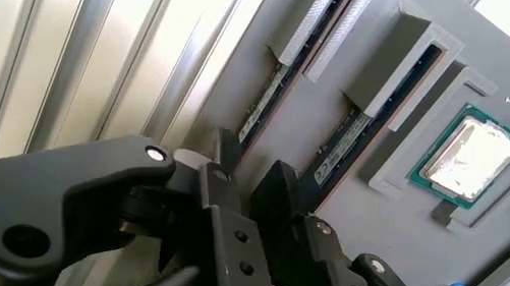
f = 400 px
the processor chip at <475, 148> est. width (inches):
1.4
